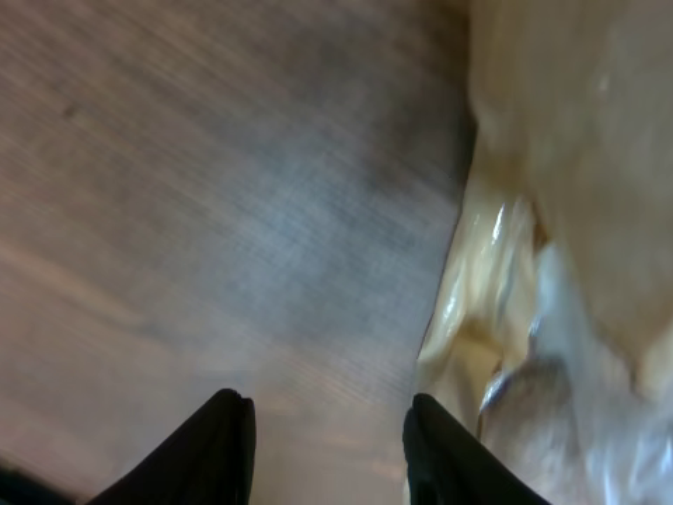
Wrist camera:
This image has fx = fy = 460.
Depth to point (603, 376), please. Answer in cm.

13.5 centimetres

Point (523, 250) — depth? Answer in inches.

4.8 inches

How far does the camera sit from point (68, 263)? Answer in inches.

6.6 inches

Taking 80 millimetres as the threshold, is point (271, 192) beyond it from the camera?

Yes

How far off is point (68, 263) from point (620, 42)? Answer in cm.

18.0 centimetres

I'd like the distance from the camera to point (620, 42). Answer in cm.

9.0 centimetres

